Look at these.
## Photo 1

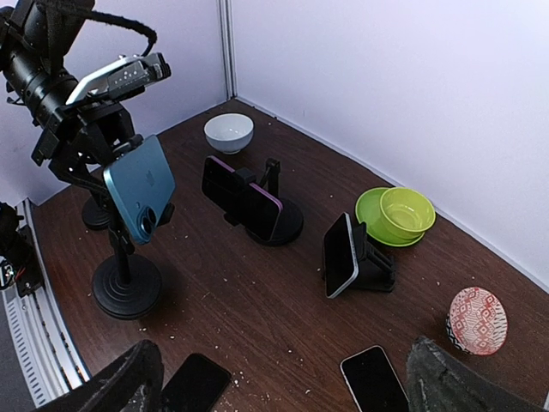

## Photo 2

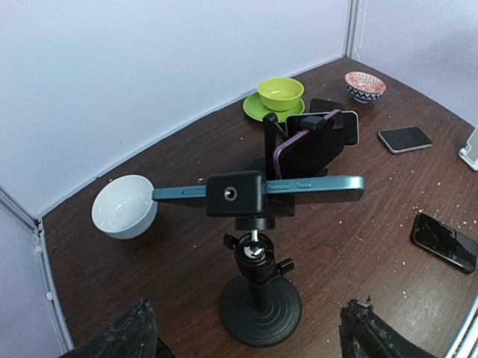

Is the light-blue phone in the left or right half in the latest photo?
right
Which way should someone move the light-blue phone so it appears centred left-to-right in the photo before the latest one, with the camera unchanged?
right
